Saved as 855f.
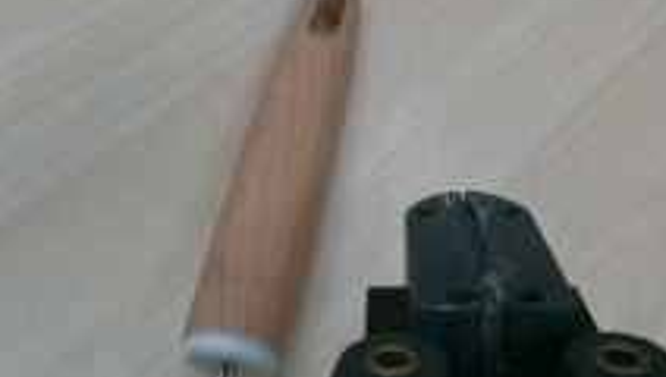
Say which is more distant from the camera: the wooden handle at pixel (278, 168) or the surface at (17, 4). the surface at (17, 4)
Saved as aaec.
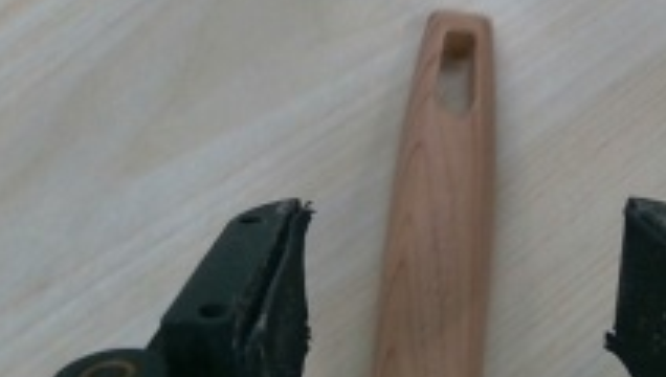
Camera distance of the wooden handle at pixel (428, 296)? 6 inches
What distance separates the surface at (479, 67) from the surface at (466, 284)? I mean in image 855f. 6 inches
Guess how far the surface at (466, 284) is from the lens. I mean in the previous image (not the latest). 3 inches
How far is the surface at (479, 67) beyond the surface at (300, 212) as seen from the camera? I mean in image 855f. 2 inches
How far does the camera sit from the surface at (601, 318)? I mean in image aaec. 6 inches
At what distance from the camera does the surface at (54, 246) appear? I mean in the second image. 7 inches
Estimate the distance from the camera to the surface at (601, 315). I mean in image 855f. 7 inches
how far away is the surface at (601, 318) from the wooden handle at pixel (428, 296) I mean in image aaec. 2 inches
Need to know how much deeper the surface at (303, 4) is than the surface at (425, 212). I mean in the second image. 1 inch
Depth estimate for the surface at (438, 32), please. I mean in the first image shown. 9 inches
